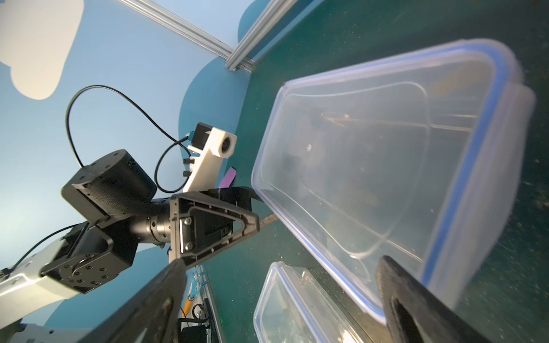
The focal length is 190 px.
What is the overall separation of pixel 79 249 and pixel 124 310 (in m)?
0.244

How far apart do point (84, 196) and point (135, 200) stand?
0.154ft

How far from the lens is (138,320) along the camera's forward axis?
6.5 centimetres

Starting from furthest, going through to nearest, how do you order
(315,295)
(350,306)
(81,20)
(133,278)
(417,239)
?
(133,278) > (81,20) > (315,295) > (350,306) > (417,239)

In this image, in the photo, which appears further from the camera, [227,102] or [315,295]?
[227,102]

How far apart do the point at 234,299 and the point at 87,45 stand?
75.5 centimetres

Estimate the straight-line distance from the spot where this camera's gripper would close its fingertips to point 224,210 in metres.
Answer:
0.103

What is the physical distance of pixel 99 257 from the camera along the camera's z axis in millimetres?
223

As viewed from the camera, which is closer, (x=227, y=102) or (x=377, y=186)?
(x=377, y=186)

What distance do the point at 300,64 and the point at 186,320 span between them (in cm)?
64.0

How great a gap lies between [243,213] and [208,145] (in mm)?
105

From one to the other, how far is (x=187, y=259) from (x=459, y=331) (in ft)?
0.597

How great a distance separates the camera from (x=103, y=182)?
20.6 centimetres

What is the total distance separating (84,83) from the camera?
1.823ft

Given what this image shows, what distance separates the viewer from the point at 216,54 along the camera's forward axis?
0.700 m

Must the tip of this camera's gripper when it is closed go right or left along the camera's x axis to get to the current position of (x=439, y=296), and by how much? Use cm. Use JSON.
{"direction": "right", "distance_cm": 8.6}

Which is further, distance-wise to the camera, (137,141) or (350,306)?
(137,141)

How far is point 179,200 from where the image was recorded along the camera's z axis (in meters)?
0.182

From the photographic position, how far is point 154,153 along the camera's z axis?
0.642m

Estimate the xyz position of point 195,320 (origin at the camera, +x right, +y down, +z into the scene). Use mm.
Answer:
(-199, 372, 483)

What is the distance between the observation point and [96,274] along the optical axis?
233 mm

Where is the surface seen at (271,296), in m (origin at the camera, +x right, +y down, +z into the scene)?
(-0.004, 0.157, 0.239)

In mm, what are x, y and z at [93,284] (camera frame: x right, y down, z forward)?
(-227, 145, 241)

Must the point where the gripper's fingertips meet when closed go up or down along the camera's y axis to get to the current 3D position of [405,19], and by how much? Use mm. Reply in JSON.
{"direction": "up", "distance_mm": 209}

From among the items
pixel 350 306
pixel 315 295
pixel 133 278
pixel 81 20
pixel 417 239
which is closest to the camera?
pixel 417 239

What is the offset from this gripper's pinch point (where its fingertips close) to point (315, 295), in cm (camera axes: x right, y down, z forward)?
(4.4, 9.9, 13.5)

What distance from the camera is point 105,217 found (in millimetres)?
224
